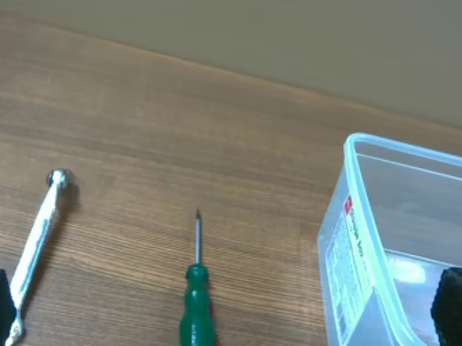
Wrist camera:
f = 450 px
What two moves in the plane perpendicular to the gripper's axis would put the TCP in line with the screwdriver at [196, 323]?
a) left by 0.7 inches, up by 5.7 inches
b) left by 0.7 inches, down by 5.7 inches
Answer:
b
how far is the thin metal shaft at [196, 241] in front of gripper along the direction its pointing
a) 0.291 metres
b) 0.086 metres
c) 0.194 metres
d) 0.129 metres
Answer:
c
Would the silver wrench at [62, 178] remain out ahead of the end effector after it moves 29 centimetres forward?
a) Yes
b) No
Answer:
b
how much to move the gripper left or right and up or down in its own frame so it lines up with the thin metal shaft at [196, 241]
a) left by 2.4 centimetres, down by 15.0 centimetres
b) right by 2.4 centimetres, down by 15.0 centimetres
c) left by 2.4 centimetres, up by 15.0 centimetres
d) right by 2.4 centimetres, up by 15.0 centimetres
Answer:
a
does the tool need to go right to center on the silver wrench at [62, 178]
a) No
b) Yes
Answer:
a
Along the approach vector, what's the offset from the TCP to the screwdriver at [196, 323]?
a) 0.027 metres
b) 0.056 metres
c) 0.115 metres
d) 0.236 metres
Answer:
c
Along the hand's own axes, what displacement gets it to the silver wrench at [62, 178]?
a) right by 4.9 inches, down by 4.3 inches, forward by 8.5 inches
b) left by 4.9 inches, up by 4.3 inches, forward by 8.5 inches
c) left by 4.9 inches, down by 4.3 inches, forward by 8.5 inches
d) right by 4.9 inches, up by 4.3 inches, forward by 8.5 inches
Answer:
c
